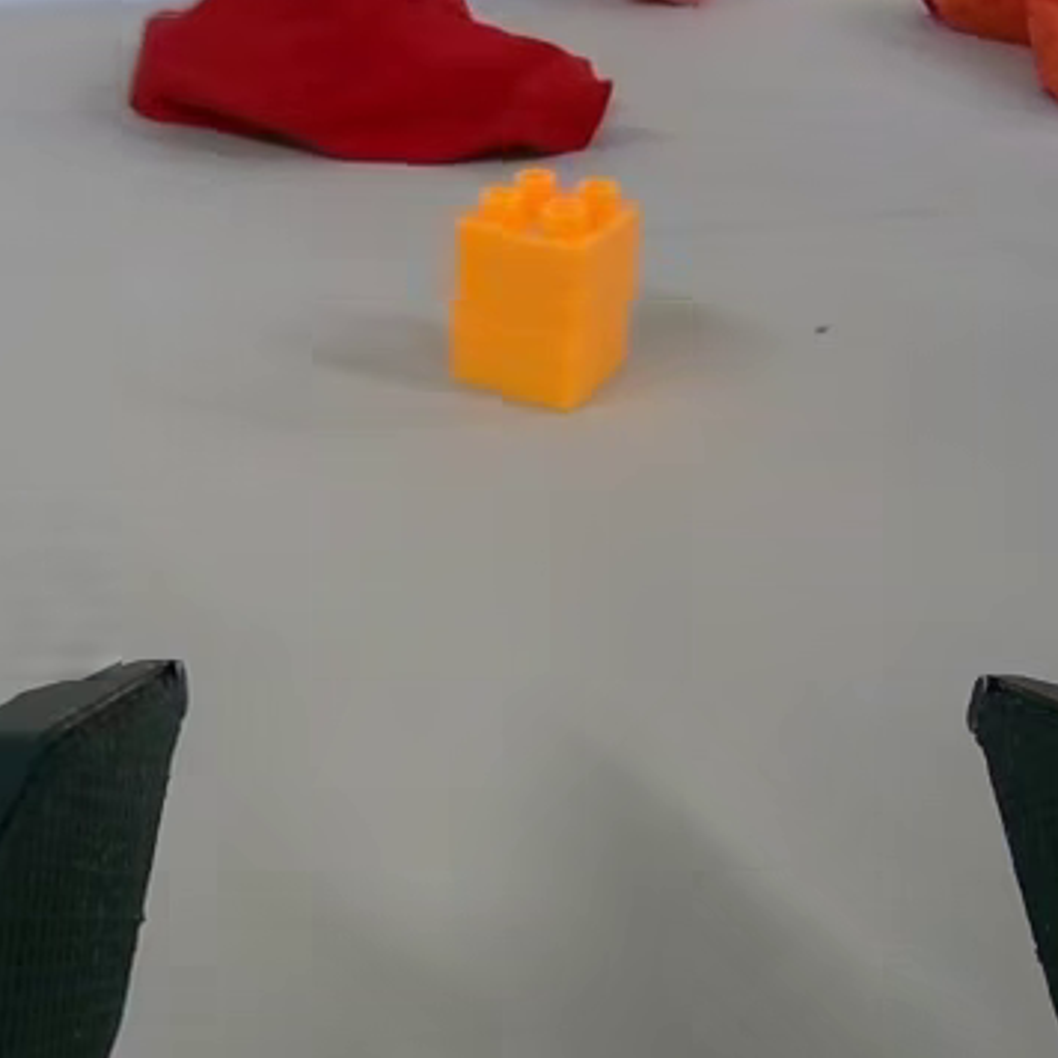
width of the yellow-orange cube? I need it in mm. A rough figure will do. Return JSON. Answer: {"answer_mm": 41}
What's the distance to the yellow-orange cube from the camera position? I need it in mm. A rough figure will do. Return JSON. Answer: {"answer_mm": 243}
